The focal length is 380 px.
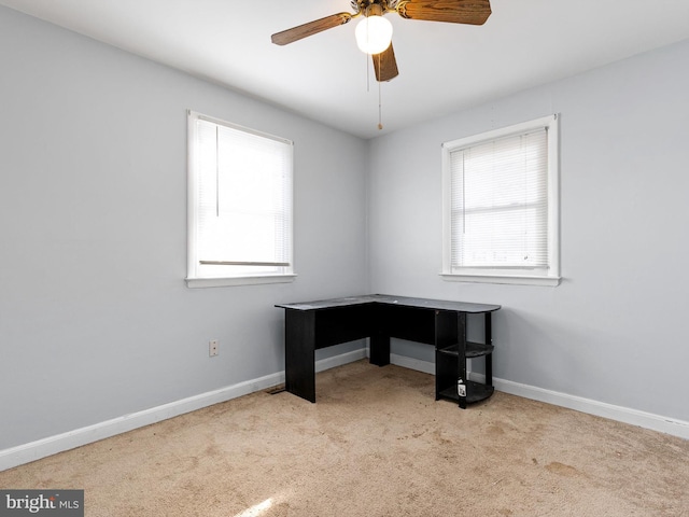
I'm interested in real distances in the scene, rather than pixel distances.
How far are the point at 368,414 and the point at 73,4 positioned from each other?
9.87 feet

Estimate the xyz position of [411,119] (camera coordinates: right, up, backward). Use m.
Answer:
(0.64, 1.33, -3.62)

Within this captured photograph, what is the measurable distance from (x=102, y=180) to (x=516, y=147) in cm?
305

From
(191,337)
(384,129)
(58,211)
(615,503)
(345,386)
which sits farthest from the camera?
(384,129)

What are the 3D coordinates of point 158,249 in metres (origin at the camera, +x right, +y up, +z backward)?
(-1.27, 0.06, -2.60)

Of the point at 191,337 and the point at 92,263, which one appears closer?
the point at 92,263

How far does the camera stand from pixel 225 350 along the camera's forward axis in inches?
117

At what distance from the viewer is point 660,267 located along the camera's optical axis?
2434mm

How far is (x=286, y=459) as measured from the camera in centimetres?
209

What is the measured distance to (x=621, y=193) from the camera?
8.45 feet

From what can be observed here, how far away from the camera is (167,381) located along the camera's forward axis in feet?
8.66

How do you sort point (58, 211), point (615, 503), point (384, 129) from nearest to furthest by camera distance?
1. point (615, 503)
2. point (58, 211)
3. point (384, 129)

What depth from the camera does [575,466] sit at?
201 centimetres

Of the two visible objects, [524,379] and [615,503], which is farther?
[524,379]

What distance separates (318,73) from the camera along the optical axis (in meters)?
2.75

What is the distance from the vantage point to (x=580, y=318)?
2.75m

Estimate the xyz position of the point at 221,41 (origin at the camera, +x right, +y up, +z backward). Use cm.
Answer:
(-76, 133, -233)

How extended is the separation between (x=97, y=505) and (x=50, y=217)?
1522mm

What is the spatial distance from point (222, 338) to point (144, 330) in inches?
23.2

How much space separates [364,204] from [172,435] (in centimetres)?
283

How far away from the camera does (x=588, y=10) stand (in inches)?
80.7

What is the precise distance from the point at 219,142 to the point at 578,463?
123 inches

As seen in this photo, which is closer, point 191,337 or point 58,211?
point 58,211
